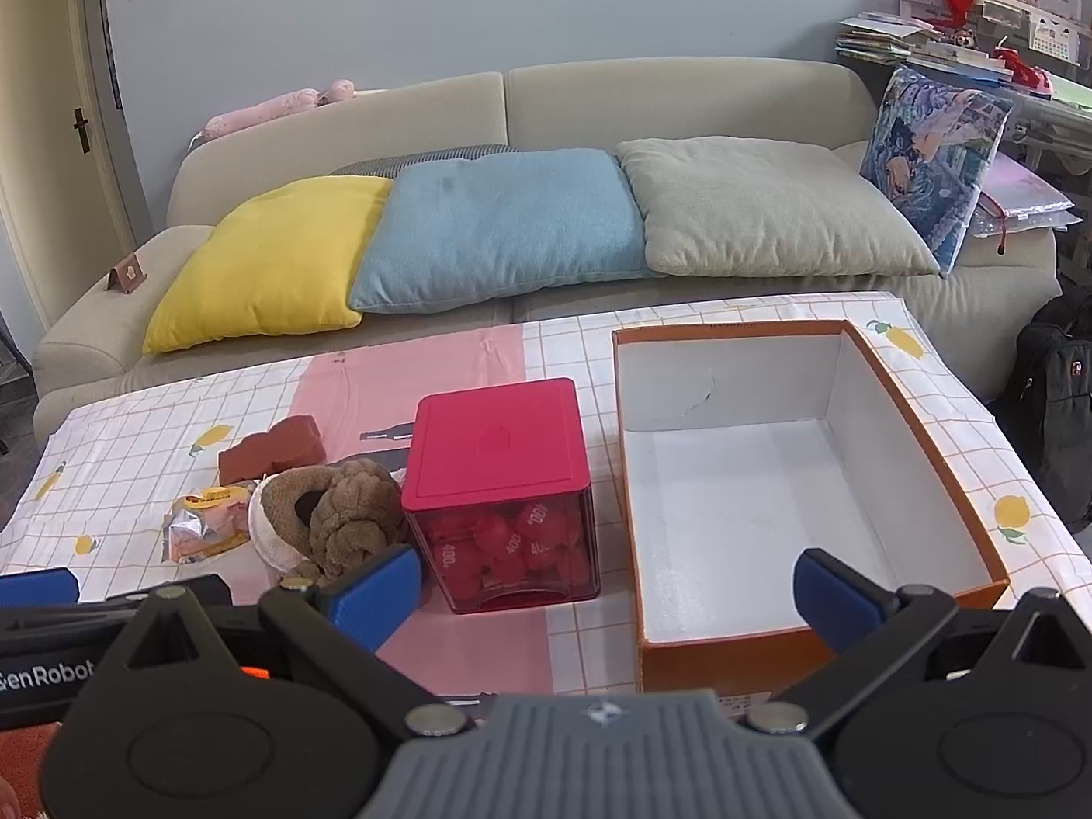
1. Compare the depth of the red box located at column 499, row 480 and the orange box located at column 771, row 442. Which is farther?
the orange box
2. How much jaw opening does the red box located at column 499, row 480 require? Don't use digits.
twelve centimetres
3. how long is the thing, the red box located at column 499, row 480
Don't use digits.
seventeen centimetres
